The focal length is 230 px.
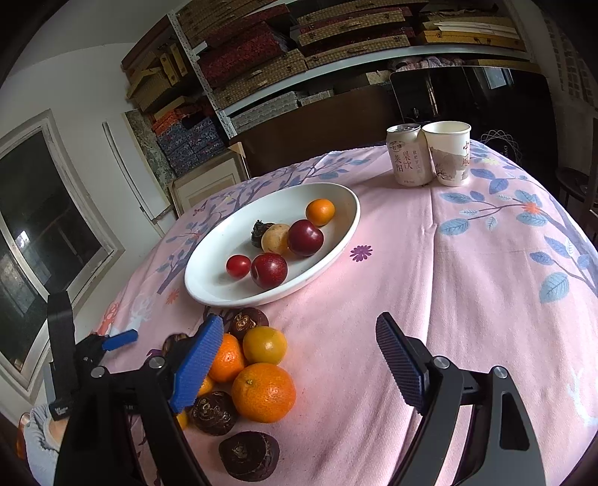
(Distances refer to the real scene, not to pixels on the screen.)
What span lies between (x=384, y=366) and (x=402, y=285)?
0.08 metres

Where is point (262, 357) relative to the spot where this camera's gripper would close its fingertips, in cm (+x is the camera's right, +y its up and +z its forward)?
(-3.1, -4.2, 3.5)

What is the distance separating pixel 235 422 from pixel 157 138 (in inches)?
72.22

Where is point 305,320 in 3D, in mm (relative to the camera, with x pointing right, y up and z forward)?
(5, -61, 210)

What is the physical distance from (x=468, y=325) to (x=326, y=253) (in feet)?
0.55

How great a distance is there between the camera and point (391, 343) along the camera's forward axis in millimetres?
91

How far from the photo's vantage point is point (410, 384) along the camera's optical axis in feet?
0.23

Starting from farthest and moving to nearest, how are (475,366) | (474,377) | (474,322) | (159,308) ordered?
(159,308) → (474,322) → (475,366) → (474,377)

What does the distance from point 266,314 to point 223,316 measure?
62mm

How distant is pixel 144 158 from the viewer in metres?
1.24

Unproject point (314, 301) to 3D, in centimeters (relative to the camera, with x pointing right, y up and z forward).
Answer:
(1.4, -4.6, 22.4)

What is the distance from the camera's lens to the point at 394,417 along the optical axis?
0.367 ft

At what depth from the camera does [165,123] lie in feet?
4.05

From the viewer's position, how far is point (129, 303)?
375 millimetres

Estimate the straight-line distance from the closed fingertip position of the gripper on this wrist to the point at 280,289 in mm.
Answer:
75

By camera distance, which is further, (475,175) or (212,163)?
(212,163)

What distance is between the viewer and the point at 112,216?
1.06 meters

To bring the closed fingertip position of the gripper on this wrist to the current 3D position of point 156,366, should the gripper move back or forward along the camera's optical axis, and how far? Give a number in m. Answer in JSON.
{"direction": "back", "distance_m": 0.064}

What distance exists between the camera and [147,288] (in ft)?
1.29

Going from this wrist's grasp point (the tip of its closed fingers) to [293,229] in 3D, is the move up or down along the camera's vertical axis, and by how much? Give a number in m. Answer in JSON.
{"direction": "up", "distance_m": 0.066}

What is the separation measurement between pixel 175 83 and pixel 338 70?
103.3cm

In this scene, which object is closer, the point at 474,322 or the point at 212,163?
the point at 474,322

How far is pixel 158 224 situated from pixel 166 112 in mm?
821

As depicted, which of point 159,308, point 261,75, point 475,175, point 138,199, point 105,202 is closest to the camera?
point 475,175

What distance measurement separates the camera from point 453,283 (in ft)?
0.55

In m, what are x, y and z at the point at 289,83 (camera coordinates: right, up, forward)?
(-0.059, 0.864, 0.928)

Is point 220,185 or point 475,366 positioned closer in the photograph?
point 475,366
